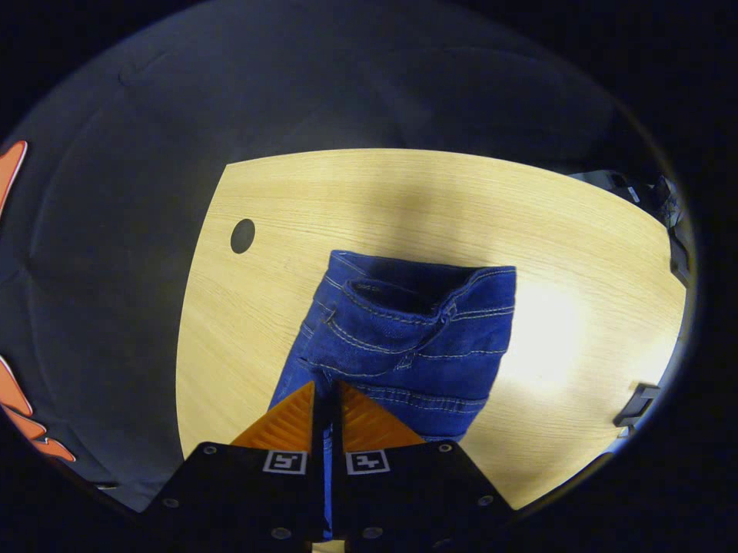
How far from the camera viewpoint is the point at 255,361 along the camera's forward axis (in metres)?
0.252

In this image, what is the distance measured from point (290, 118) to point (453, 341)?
0.458 meters

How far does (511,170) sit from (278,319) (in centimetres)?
28.8

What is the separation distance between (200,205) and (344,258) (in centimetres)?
29.1

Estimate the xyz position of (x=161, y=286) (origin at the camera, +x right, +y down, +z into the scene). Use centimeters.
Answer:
(-32.2, 1.7, 28.4)

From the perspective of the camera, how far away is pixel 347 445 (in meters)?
0.072

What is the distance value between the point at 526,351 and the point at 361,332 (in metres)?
0.131

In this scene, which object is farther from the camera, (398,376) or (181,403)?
(181,403)

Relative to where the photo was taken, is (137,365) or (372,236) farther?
(137,365)

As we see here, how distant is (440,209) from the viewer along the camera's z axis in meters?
0.197

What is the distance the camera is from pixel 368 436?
0.262ft

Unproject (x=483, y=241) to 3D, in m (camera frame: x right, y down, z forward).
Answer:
(0.092, -0.031, 0.179)

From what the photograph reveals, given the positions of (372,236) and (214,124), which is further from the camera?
(214,124)

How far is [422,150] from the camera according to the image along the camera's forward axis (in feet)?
0.689

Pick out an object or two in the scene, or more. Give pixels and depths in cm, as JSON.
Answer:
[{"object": "light wooden desk", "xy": [367, 192], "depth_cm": 22.6}]

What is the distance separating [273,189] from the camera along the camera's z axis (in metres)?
0.279

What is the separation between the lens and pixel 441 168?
7.88 inches

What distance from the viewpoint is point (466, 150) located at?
1.529ft
